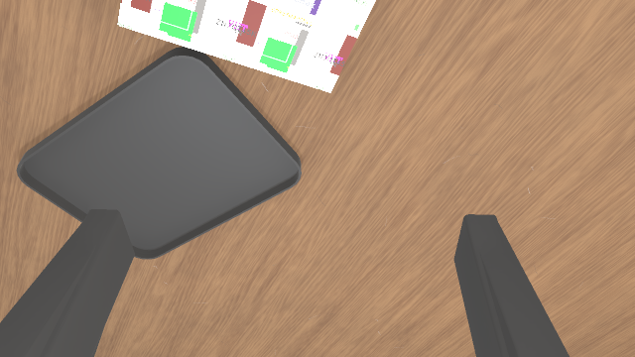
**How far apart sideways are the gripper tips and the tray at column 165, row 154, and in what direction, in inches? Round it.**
Looks like 5 in left.

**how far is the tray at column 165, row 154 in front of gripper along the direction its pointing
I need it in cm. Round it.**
The tray at column 165, row 154 is 27 cm ahead.

